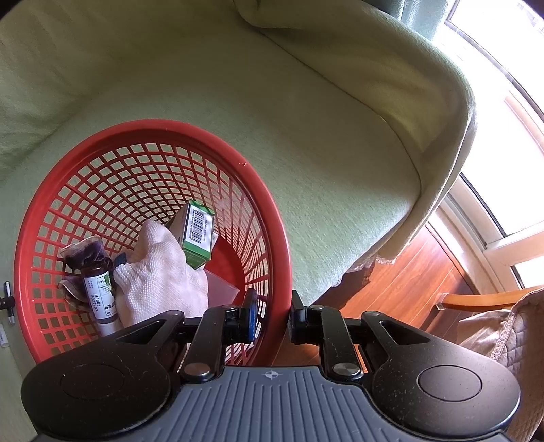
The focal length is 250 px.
How far away does point (289, 187) sit from the point where this was shot? I need it in centimeters.
That's 34.2 centimetres.
Camera distance of point (252, 178)? I need it in centimeters.
Estimated at 13.4 centimetres.
Point (259, 35) and point (439, 58): which is further from the camera?
The farther one is point (259, 35).
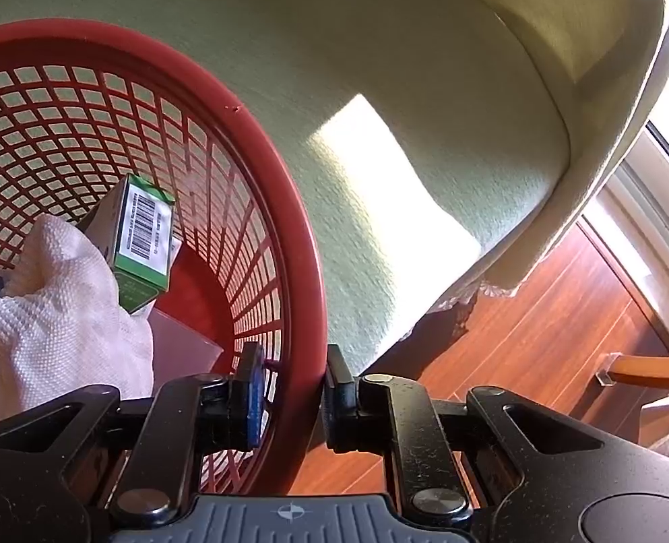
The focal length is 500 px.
How far away does point (660, 288) sit from the point where this was shot? I need it in centimeters.
That's 83.7 centimetres.
Camera distance of point (166, 211)? I need it in centimeters.
Estimated at 20.7 centimetres.
Point (2, 396) and point (628, 280): which is further from the camera?
The farther one is point (628, 280).
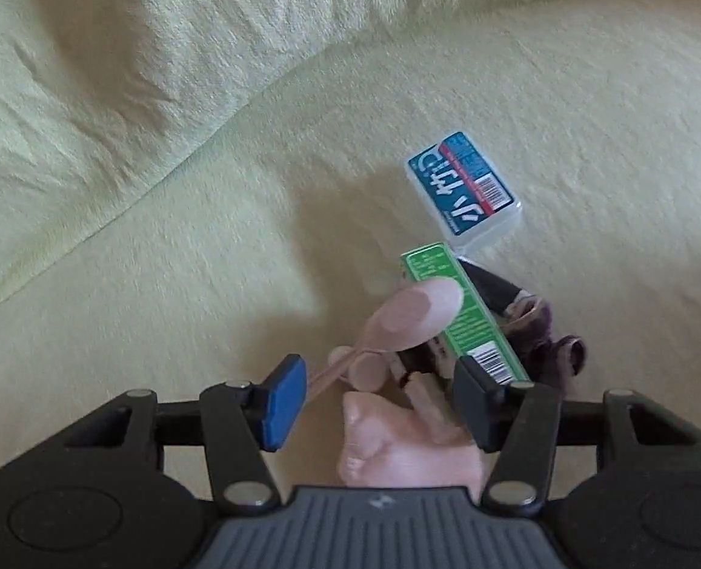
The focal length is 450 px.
How far away does point (523, 364) sit from the point where this was shot? I need it in centimeters.
That's 24.6 centimetres.
Camera distance of point (248, 175)? I need it in centimeters.
Estimated at 43.3 centimetres.
Point (526, 217) and point (107, 178): which is further from the camera?
The farther one is point (107, 178).
